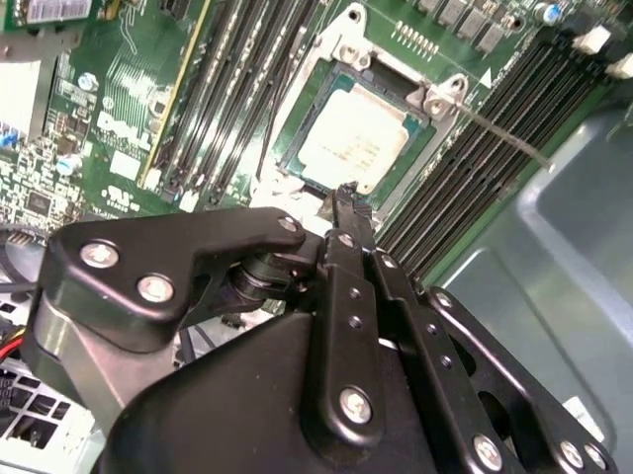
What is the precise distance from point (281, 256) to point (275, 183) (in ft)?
0.310

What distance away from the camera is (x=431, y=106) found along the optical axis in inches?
7.02

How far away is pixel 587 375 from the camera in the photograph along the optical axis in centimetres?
13.6

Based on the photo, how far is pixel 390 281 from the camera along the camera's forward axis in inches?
4.64

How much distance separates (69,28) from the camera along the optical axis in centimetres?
13.9

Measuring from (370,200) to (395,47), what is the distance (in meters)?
0.074

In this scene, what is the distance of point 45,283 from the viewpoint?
6.9cm

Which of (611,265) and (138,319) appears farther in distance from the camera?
(611,265)

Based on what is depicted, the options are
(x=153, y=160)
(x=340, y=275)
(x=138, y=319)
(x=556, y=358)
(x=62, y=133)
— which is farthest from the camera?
(x=62, y=133)

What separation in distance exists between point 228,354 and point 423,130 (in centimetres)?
15.4

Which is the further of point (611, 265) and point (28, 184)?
point (28, 184)

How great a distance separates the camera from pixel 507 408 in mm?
99

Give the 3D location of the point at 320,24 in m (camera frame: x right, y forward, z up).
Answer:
(0.003, 0.165, 0.089)

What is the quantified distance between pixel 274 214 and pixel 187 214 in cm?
2.9

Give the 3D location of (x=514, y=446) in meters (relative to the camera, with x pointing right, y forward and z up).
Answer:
(0.048, 0.093, -0.051)

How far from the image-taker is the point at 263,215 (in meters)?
0.115

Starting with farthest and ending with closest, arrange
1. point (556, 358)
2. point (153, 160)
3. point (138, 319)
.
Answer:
1. point (153, 160)
2. point (556, 358)
3. point (138, 319)

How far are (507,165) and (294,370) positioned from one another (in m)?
0.169

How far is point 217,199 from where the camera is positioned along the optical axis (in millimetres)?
198

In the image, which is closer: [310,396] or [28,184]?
[310,396]

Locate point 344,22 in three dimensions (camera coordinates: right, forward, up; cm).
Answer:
(1.2, 16.3, 8.9)

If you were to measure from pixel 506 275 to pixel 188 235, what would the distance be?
0.159m

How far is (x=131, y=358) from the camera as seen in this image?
68mm
